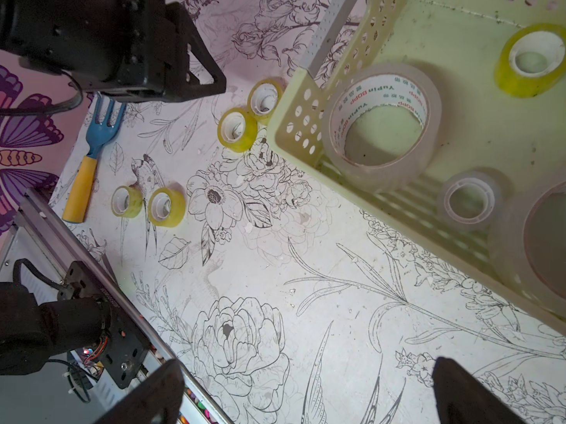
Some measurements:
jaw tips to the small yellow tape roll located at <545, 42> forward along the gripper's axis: 190 mm
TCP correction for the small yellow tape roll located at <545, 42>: Right 189 mm and up 118 mm
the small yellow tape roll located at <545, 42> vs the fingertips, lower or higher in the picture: Higher
